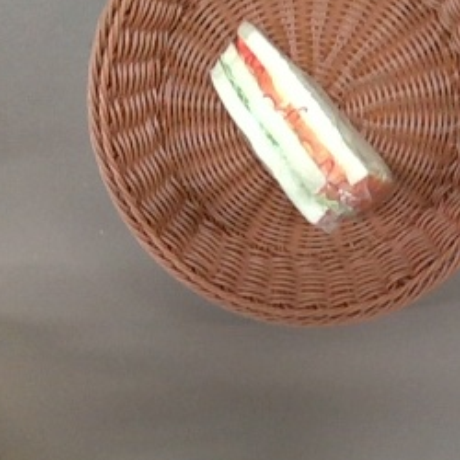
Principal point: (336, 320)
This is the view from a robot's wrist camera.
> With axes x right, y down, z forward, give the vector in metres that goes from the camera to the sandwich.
(-0.024, -0.118, 0.436)
